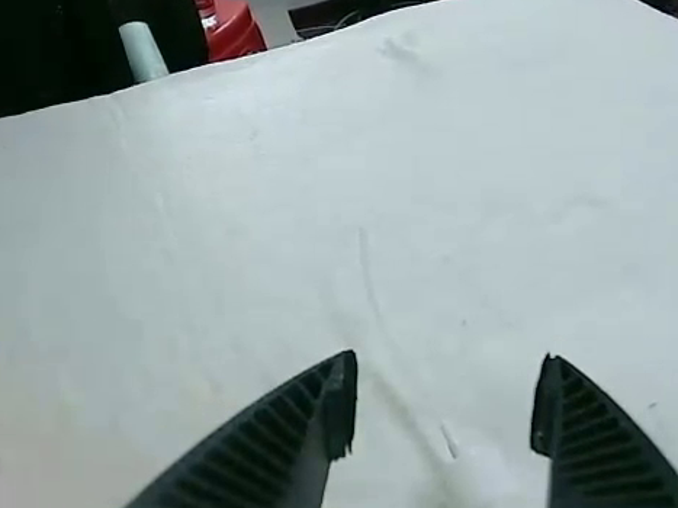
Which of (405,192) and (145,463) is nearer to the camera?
(145,463)

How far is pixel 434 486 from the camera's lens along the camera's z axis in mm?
227

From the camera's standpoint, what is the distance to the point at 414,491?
225 millimetres

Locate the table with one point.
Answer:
(533, 185)

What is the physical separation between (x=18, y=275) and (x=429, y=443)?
0.747 feet

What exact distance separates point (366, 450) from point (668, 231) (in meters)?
0.191

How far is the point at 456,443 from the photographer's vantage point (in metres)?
0.242

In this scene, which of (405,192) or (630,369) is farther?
(405,192)

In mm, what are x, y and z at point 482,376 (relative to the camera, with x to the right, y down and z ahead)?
(59, 50, 265)

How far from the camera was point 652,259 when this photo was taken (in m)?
0.305

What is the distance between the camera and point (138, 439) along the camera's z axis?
0.265m

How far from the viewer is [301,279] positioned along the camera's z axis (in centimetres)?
31.5

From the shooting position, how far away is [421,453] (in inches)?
9.36

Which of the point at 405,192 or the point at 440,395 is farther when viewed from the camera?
the point at 405,192

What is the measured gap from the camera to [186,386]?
27.9 cm

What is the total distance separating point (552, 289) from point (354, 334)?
0.094 metres

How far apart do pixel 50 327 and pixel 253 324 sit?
0.099 meters

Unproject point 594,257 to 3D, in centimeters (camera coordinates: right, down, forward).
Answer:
(12.2, 0.2, 30.9)
